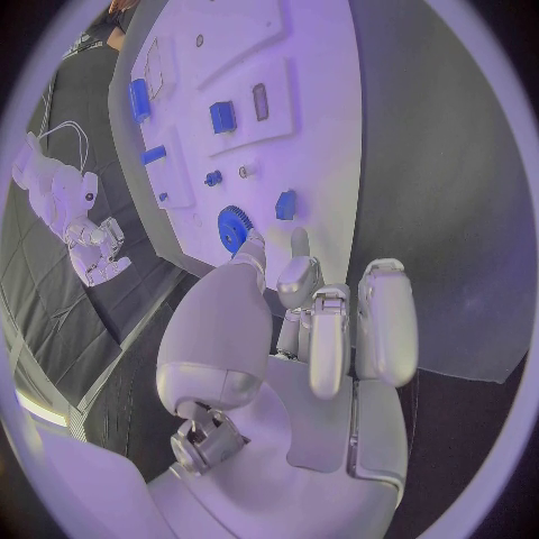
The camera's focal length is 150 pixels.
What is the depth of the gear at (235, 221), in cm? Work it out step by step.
Real size ≈ 4.9 cm
Opposite edges: (221, 241), (243, 211)
Size in pixels = √((243 - 221)² + (241 - 211)²) = 37 px
Distance = focal length · real size / size in pixels = 150 · 4.9 / 37 = 19.9 cm
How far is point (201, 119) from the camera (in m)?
0.133
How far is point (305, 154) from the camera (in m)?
0.112
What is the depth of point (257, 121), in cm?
10.8
